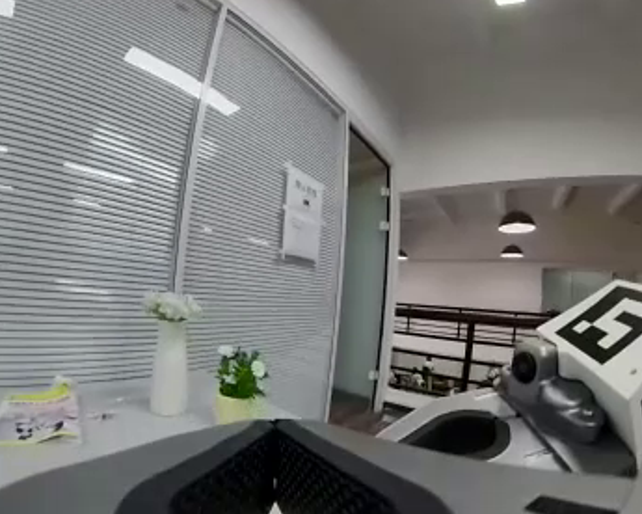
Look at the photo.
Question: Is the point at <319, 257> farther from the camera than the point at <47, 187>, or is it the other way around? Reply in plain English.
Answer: Out of the point at <319, 257> and the point at <47, 187>, the one further from the camera is the point at <319, 257>.

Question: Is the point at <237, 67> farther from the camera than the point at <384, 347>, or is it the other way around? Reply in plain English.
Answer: Out of the point at <237, 67> and the point at <384, 347>, the one further from the camera is the point at <384, 347>.

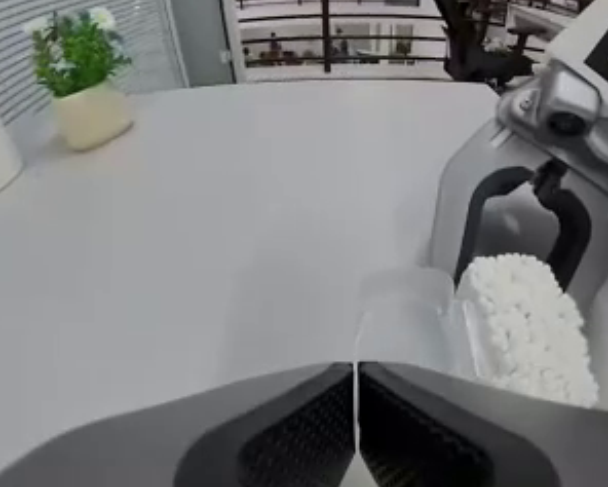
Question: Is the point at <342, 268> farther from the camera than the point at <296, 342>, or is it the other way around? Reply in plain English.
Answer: Out of the point at <342, 268> and the point at <296, 342>, the one further from the camera is the point at <342, 268>.

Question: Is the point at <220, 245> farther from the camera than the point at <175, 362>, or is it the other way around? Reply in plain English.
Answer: Out of the point at <220, 245> and the point at <175, 362>, the one further from the camera is the point at <220, 245>.

